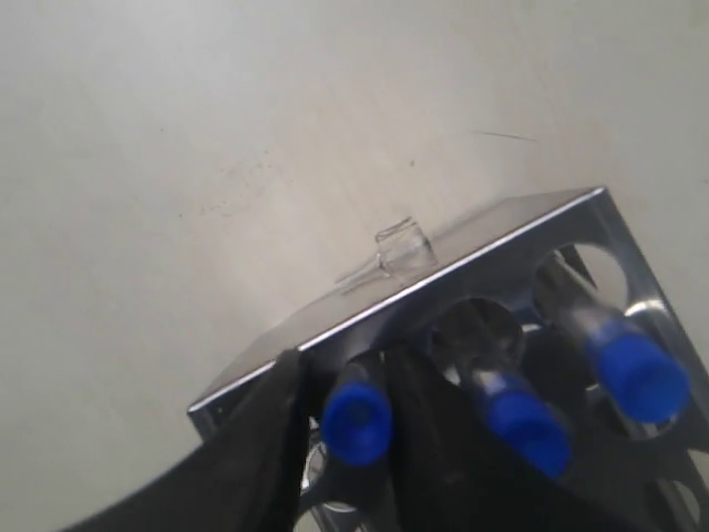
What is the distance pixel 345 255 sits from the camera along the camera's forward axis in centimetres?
21.1

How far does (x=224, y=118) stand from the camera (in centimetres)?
21.1

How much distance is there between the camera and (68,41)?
0.696 ft

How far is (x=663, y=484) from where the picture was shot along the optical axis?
0.408ft

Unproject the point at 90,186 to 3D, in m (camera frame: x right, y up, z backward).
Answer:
(-0.102, 0.022, -0.213)

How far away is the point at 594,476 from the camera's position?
0.410 feet

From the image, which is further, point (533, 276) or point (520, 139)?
point (520, 139)

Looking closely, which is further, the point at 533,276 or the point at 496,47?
the point at 496,47

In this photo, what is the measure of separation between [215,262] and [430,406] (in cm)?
13.9

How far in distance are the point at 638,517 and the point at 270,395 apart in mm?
92

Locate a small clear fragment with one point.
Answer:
(399, 249)

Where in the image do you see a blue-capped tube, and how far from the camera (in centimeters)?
(358,422), 9.7 centimeters

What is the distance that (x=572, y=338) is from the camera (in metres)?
0.119

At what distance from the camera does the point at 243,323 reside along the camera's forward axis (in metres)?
0.212

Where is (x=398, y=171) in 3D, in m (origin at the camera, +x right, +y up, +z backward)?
(0.017, 0.028, -0.210)

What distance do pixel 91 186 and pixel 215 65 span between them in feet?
0.220

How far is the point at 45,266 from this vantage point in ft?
0.701

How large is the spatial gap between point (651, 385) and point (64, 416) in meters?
0.207

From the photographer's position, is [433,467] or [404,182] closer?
[433,467]
